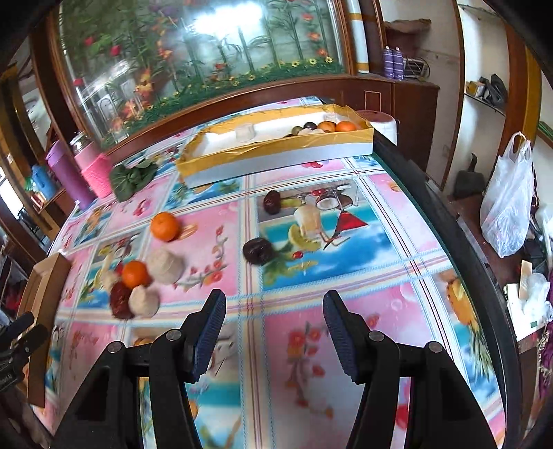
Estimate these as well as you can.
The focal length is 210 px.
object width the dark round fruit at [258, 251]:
1.0 in
